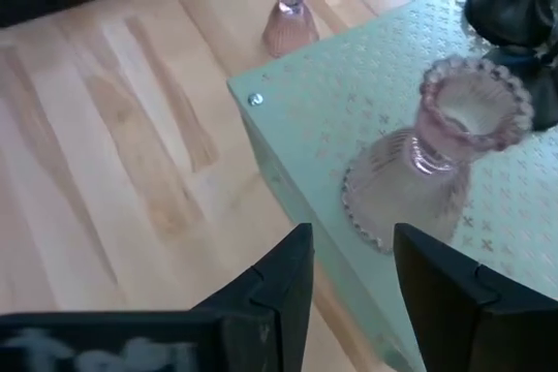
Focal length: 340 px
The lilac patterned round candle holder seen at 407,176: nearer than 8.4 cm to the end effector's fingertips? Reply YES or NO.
YES
